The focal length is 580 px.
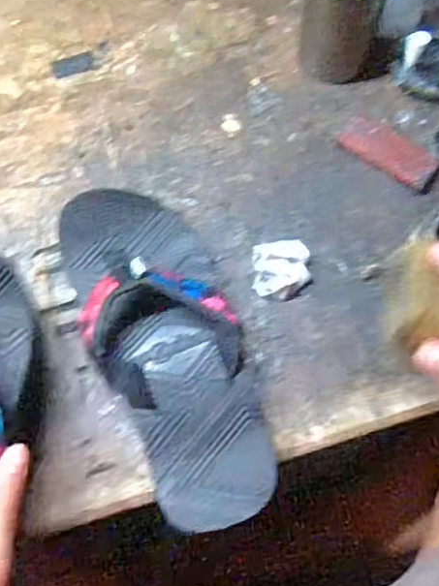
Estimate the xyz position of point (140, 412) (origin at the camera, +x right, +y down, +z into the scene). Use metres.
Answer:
(-0.058, 0.086, 0.431)

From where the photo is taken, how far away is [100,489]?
0.443m

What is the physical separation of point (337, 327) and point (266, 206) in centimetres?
12.9

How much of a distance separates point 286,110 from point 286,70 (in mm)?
52

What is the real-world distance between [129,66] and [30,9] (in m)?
0.149

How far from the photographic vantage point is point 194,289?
42.8cm

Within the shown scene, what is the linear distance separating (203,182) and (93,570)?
349mm

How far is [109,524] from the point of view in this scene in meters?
0.529

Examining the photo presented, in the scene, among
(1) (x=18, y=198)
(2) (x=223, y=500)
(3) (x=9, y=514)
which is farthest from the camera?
(1) (x=18, y=198)

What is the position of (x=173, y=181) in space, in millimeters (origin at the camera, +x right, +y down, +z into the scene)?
(-43, -105, 533)

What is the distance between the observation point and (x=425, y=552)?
0.526 m

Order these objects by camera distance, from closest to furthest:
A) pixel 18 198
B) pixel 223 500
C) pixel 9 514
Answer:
pixel 9 514 < pixel 223 500 < pixel 18 198

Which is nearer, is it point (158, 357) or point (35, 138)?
point (158, 357)

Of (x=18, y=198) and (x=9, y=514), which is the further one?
(x=18, y=198)

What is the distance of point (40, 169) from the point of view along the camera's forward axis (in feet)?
1.770

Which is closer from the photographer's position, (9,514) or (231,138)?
(9,514)

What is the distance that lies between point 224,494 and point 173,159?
30.3cm

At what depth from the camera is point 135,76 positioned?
23.04 inches

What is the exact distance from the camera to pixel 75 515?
43.8cm

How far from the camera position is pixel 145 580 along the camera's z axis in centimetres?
52.5

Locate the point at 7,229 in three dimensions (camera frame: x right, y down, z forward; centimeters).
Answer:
(-19.3, -5.9, 51.9)

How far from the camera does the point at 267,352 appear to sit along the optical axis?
0.472 metres
